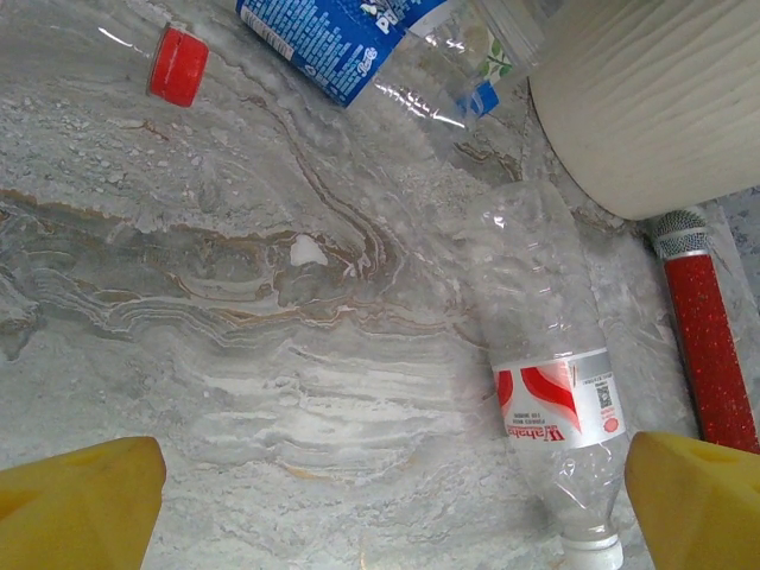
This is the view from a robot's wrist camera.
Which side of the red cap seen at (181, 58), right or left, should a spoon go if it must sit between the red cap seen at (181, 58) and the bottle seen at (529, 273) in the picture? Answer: right
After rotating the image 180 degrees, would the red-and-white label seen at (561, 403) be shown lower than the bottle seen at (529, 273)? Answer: no
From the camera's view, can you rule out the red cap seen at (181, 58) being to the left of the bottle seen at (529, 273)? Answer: no
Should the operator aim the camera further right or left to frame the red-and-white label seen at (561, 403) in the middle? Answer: right
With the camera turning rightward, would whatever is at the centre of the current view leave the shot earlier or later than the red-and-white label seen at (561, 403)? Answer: earlier
